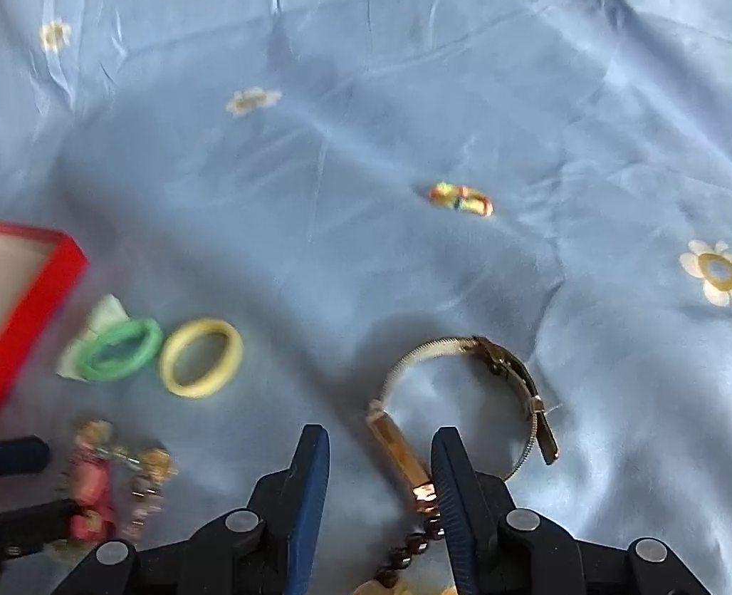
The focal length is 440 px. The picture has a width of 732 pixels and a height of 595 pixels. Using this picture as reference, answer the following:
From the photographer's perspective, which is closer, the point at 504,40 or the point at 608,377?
the point at 608,377

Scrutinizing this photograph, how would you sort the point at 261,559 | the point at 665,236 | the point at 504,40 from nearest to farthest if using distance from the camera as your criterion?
1. the point at 261,559
2. the point at 665,236
3. the point at 504,40

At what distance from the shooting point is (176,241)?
0.225 metres

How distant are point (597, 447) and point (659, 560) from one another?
0.079 metres

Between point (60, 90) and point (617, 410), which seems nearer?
point (617, 410)

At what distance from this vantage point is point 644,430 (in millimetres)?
127

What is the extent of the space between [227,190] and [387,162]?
94 millimetres

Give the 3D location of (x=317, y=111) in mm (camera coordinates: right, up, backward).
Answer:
(-34, 131, -287)

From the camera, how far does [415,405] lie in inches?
5.99

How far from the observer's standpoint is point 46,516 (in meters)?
0.124

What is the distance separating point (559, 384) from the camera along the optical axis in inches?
5.67

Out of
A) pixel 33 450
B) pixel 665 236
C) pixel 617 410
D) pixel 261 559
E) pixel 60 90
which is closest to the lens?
pixel 261 559

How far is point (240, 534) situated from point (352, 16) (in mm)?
379

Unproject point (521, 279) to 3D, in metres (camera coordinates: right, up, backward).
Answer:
(0.062, 0.008, -0.167)

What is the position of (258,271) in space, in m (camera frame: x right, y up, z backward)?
(-0.050, 0.012, -0.199)

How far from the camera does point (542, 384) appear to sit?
0.479ft

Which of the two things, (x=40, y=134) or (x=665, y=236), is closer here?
(x=665, y=236)

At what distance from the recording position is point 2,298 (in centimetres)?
24.0

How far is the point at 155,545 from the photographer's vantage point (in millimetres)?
132

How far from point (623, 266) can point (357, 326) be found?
0.408 feet

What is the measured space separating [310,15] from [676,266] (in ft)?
1.136

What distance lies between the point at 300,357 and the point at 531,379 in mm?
88

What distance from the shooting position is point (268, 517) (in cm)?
7.8
